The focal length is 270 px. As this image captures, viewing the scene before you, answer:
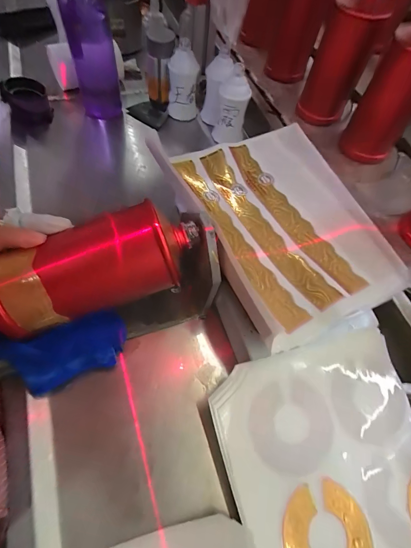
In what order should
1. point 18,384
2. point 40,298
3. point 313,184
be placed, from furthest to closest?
point 313,184 → point 18,384 → point 40,298

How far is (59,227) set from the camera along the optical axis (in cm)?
24.8

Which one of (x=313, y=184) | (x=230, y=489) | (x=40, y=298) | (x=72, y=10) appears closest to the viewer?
(x=40, y=298)

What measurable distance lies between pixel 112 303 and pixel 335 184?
36.4cm

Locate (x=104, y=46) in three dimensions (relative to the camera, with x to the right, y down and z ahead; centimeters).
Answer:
(-17.8, -40.0, 49.2)

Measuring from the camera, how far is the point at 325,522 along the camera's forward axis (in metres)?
0.25

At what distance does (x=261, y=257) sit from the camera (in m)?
0.35

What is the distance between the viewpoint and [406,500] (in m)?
0.28

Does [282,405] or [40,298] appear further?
[282,405]

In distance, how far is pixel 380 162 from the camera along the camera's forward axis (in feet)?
1.62

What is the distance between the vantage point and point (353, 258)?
361mm

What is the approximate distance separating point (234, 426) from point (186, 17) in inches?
30.01

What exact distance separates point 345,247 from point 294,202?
0.10 meters

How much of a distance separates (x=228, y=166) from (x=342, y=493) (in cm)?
41.8

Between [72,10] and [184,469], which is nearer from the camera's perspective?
[184,469]

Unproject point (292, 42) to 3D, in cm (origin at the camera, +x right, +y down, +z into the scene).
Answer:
(20.6, -55.0, 67.7)

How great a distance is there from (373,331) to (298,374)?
0.12 metres

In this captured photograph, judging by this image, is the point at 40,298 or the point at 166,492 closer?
the point at 40,298

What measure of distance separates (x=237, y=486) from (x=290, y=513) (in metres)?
0.05

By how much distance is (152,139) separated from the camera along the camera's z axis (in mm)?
347

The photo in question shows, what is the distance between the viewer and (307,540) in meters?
0.24

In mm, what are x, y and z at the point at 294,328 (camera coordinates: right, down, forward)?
(95, 59, 292)

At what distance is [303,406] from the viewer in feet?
0.94
